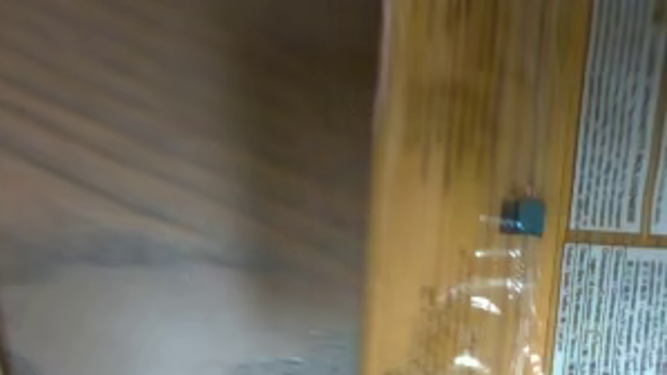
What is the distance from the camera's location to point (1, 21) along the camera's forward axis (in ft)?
0.641

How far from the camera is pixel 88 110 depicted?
0.196 metres

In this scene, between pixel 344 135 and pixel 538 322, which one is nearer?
pixel 538 322

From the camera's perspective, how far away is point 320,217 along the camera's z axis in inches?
7.76

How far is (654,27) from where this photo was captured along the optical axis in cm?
15.9

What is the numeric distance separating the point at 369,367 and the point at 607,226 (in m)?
0.067

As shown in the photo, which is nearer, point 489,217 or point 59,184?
point 489,217

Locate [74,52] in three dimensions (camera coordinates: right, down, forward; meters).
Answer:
(-0.062, -0.033, 0.196)

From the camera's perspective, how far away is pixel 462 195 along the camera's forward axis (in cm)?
16.6

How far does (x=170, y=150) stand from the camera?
0.197m

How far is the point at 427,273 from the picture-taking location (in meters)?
0.169

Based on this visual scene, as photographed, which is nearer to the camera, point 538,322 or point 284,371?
point 538,322

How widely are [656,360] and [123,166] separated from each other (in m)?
0.143

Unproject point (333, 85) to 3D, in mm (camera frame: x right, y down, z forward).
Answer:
(1, -26, 195)

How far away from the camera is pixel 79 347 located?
0.654 feet

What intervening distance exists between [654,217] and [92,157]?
141 mm

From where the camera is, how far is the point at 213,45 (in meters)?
0.195

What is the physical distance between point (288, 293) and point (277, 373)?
0.074 feet

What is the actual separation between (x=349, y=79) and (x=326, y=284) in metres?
0.055

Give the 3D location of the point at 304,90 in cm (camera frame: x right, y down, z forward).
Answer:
(-0.7, -2.5, 19.6)

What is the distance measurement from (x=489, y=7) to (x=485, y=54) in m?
0.010
